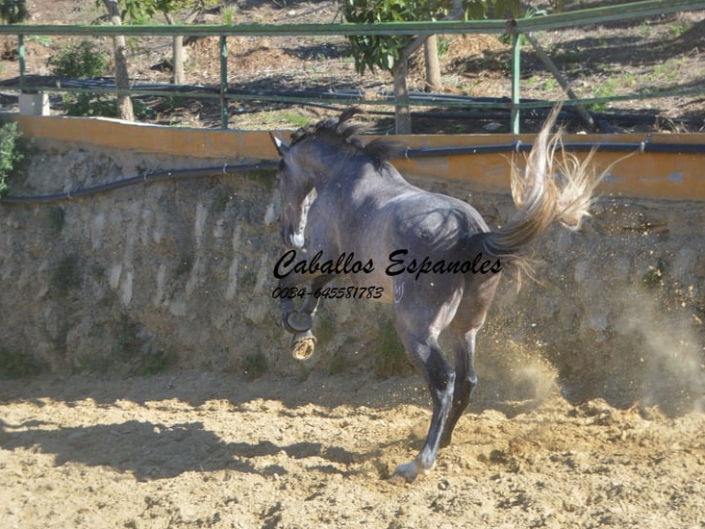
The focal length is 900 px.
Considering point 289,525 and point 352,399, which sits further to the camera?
point 352,399

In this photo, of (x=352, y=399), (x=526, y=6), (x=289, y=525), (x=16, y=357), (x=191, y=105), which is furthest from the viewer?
(x=526, y=6)

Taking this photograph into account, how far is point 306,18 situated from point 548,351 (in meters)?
11.5

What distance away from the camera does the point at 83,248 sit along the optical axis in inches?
359

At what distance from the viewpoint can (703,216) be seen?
6.48 m

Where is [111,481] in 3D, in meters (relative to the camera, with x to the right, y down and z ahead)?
(-1.53, 1.37, 5.66)

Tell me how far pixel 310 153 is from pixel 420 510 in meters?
2.63

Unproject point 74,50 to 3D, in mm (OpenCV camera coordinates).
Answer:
(-4193, -3228, 13508)

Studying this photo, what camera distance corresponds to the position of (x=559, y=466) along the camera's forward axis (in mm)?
5361

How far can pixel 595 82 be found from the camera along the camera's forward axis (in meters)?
10.7

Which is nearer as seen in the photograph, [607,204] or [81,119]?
[607,204]

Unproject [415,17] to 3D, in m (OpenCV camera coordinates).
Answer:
(0.62, -2.45, 8.92)

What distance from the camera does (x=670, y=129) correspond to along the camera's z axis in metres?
8.29

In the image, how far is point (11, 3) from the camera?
15.9 m

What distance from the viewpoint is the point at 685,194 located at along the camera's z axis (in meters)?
6.54

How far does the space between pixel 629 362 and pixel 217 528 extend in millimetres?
3267

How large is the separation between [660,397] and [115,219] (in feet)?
17.8

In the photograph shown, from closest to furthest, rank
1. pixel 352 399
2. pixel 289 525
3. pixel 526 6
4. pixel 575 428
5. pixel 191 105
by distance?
pixel 289 525
pixel 575 428
pixel 352 399
pixel 191 105
pixel 526 6

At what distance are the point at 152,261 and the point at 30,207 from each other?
5.65 feet

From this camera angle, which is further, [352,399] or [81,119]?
[81,119]

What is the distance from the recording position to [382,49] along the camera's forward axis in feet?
27.8

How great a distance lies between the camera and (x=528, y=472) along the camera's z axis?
5291mm

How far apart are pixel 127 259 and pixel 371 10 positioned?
3.41 meters
